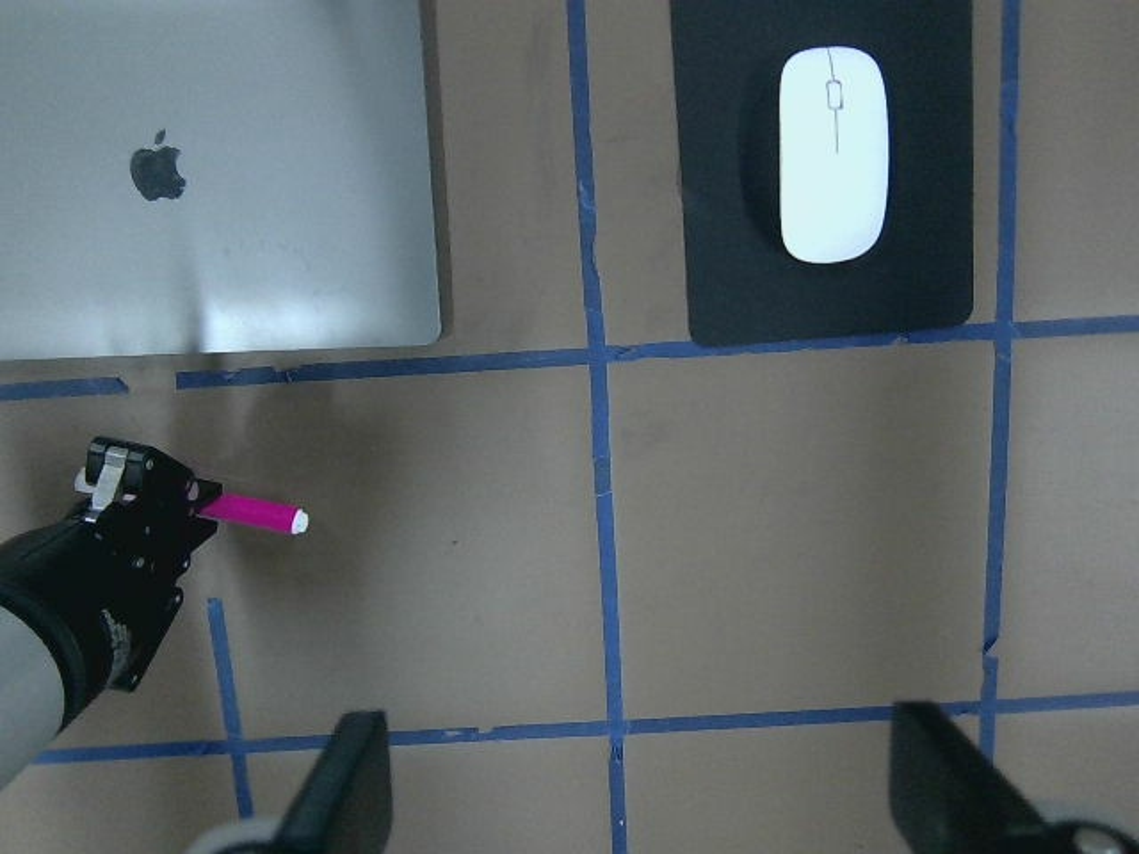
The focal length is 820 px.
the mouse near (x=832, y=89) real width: 5.9 centimetres
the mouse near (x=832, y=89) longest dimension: 11.4 centimetres
